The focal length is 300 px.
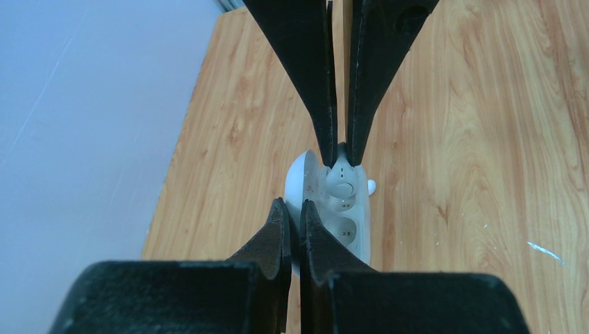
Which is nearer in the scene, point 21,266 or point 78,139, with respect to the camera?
point 21,266

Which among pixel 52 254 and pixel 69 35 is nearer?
pixel 52 254

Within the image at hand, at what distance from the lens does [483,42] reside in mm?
418

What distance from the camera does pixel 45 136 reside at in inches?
16.68

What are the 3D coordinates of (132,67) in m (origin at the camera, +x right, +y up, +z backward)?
(-0.307, 0.187, -0.546)

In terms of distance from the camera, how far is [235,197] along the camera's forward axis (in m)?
0.500

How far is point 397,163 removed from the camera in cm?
40.3

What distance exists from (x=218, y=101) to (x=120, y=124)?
18.6 centimetres

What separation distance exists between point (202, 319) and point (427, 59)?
494 mm

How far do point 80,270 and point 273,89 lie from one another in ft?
1.417

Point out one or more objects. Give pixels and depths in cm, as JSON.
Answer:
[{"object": "open white case", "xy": [357, 223], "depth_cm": 14.7}, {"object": "lid", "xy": [302, 177], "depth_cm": 13.6}]

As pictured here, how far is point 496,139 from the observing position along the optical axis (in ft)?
1.182

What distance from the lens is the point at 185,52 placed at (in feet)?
2.168

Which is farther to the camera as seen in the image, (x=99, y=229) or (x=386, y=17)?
(x=99, y=229)

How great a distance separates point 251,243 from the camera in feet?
0.294

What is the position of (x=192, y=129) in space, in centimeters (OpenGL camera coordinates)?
(-22.4, 8.5, -62.1)

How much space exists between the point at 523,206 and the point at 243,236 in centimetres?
36.4

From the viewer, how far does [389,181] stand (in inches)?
15.66
